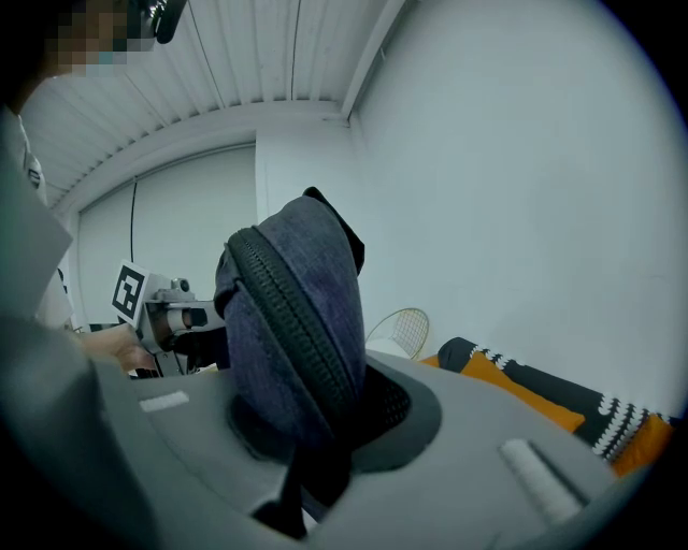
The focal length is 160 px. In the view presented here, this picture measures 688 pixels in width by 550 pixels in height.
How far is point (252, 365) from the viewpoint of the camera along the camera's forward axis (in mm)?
58

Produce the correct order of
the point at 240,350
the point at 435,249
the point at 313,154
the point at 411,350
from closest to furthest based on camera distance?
the point at 240,350 → the point at 435,249 → the point at 411,350 → the point at 313,154

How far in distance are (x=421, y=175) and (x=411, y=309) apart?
97.9 cm

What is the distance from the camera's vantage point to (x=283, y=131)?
1.464 m

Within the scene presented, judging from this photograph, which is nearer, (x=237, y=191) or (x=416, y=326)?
(x=416, y=326)

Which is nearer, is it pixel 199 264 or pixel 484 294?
pixel 484 294

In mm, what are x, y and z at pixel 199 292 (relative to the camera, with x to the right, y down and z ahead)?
(-1706, 248, 1569)

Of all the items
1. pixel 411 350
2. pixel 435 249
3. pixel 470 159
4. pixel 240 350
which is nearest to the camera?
pixel 240 350

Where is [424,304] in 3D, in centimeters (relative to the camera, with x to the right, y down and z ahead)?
(58.0, 23.1, 107.0)

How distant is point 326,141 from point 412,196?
1.281 m

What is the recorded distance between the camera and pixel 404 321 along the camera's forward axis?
1.295 metres

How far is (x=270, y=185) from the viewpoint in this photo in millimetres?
1493

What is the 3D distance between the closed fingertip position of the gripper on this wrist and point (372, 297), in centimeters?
153.1

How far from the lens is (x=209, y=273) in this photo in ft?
5.216

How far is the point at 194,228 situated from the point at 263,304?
92.31 inches

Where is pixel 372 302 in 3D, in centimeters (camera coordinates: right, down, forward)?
(30.2, 30.5, 159.5)

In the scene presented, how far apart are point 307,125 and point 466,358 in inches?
101.07

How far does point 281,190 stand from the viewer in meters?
1.513

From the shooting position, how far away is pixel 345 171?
62.93 inches

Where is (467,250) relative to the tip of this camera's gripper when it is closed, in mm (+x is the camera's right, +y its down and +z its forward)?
(654, -163, 613)

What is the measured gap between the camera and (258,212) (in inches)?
58.76

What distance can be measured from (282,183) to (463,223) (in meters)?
1.632

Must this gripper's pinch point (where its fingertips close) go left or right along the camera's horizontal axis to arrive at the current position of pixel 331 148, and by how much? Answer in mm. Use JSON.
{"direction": "left", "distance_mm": 112}

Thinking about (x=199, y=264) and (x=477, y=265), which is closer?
(x=477, y=265)

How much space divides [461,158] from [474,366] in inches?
40.89

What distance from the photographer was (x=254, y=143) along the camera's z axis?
1586mm

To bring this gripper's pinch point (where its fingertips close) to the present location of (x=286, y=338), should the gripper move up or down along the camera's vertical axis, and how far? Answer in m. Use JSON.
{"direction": "up", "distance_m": 0.027}
